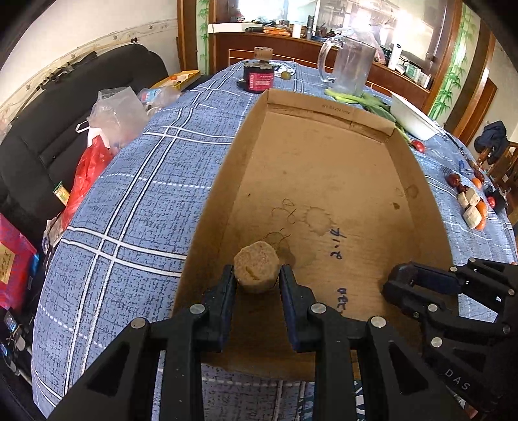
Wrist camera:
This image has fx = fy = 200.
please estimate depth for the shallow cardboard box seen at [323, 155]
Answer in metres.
0.213 m from the camera.
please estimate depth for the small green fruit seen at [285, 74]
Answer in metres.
0.370 m from the camera.
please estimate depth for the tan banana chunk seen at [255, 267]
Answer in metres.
0.105 m from the camera.
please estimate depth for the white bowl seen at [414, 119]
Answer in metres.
0.266 m from the camera.
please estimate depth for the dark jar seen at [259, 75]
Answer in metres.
0.284 m from the camera.
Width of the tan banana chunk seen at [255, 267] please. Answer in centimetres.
My estimate is 2.6 cm.
